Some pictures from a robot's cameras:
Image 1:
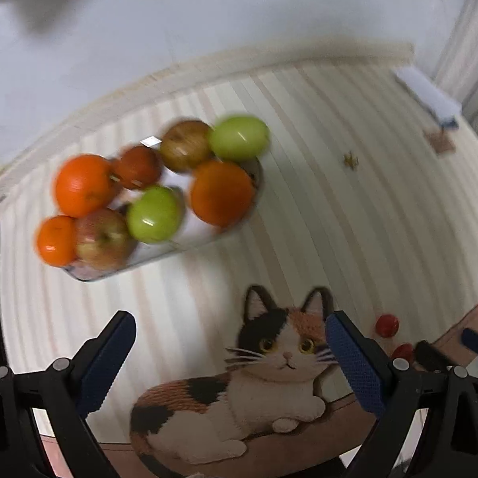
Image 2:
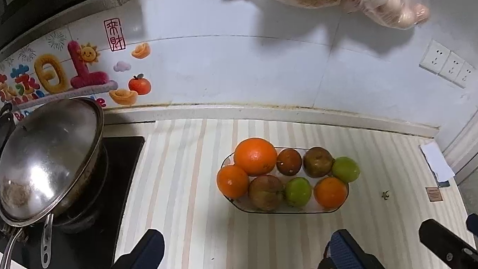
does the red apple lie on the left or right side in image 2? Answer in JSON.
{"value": "left"}
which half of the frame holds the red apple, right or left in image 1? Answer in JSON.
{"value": "left"}
